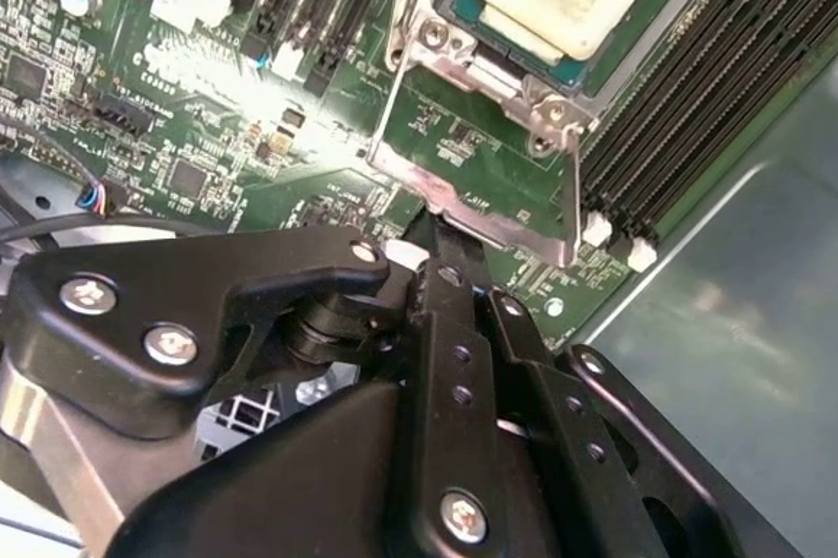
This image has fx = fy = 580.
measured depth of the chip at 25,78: 18.4 cm
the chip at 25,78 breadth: 1.3 cm
